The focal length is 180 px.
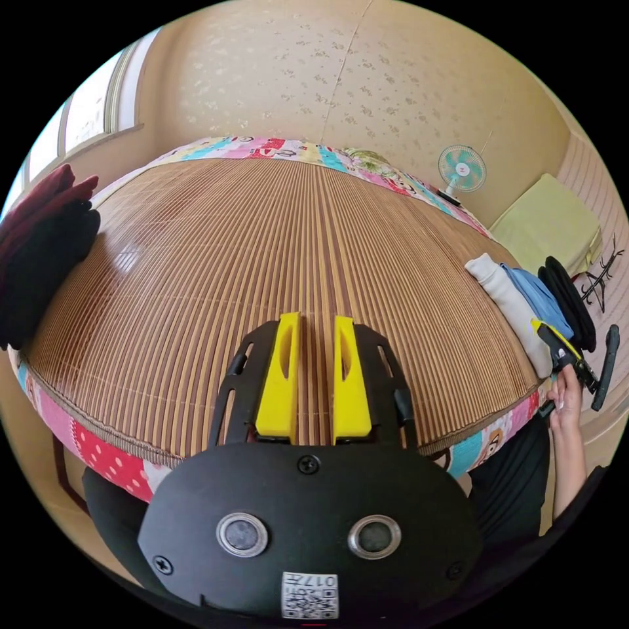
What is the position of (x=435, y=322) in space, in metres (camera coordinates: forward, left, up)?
(0.231, -0.167, -0.005)

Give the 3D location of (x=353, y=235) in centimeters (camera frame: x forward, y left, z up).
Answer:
(30.1, -6.3, 14.7)

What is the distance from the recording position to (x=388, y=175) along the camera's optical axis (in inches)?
33.79

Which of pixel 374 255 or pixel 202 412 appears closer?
pixel 202 412

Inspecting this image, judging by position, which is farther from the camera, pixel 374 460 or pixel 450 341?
pixel 450 341

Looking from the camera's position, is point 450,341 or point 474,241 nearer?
point 450,341

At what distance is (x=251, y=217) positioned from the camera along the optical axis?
0.889 feet

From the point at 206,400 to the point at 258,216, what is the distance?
11.27 inches

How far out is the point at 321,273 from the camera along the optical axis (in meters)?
0.228

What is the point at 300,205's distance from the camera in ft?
1.086

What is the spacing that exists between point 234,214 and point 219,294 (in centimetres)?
18.6

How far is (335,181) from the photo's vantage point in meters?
0.498

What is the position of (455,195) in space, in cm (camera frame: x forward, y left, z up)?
(105.6, -114.1, 102.1)

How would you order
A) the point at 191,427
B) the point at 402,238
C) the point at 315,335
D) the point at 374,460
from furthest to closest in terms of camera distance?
1. the point at 402,238
2. the point at 315,335
3. the point at 191,427
4. the point at 374,460

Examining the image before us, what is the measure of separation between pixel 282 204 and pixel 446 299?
1.158ft

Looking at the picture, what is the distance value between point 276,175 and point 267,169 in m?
0.075

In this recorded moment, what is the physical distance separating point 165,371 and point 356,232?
0.342m

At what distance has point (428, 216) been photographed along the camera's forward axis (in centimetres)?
55.5

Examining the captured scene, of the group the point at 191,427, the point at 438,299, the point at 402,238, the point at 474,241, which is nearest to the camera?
the point at 191,427

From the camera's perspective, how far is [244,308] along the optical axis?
172mm

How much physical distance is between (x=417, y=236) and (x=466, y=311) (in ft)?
0.763

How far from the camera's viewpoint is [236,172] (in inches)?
16.19

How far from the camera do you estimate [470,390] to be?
17.9 centimetres
